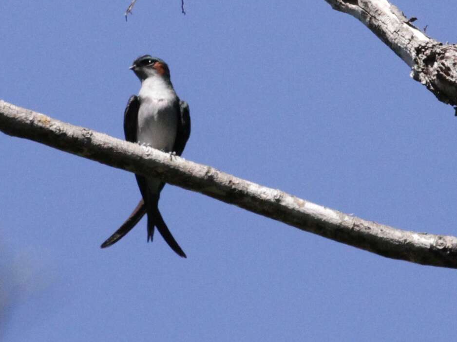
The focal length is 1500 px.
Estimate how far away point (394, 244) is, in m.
0.890
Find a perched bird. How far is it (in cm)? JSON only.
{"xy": [153, 132], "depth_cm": 140.8}
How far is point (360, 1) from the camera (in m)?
1.016
